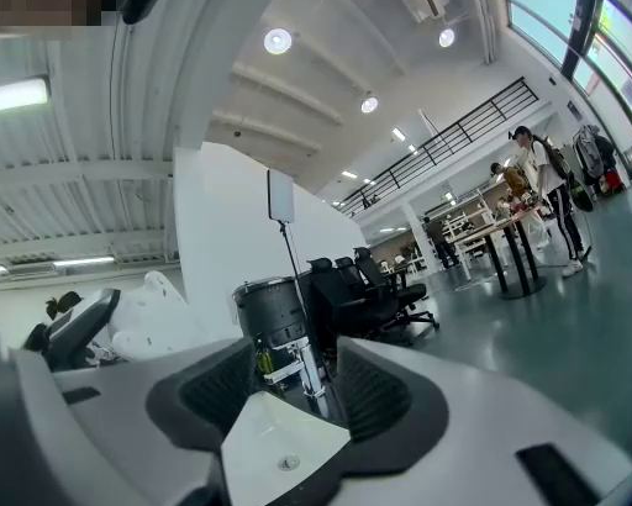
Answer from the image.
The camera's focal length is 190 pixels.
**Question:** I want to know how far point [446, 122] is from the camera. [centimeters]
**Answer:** 483.8 centimeters

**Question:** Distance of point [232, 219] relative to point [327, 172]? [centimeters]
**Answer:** 683.4 centimeters

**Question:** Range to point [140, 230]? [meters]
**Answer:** 2.716 meters

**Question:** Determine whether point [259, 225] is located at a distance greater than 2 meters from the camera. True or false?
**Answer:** true

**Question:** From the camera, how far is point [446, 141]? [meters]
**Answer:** 4.981 meters

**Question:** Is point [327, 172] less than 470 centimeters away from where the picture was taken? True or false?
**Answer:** false

